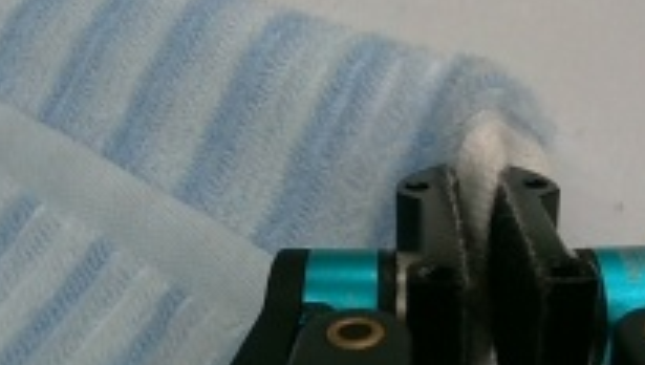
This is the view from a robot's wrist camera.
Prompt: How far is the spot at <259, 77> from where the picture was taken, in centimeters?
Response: 13.3 centimeters

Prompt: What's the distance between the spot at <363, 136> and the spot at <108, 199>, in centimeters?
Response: 4.8 centimeters

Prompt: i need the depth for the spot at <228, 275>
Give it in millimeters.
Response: 111 millimeters

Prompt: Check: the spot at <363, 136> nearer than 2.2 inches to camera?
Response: no

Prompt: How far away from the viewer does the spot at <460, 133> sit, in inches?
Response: 4.3 inches

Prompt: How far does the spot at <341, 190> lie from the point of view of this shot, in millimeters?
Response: 113 millimeters

